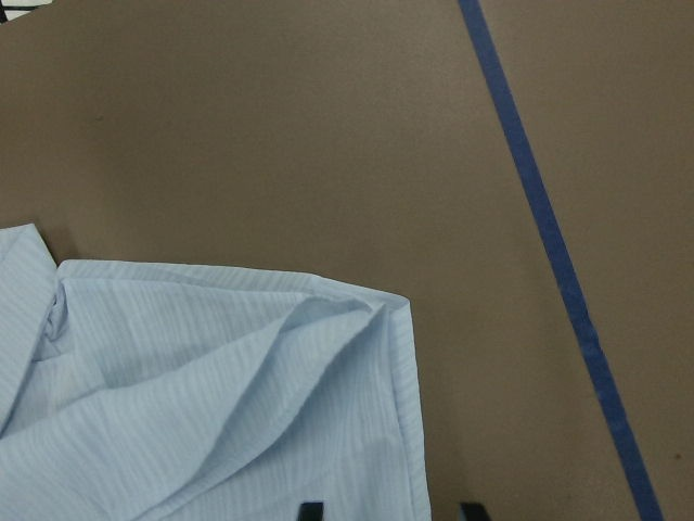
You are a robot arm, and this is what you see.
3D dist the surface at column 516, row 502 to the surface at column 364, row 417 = 85 mm
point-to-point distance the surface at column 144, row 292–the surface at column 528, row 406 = 212 mm
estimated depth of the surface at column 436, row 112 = 265 mm
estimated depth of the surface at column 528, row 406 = 249 mm
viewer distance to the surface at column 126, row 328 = 277 mm
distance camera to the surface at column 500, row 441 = 250 mm
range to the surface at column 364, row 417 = 249 mm
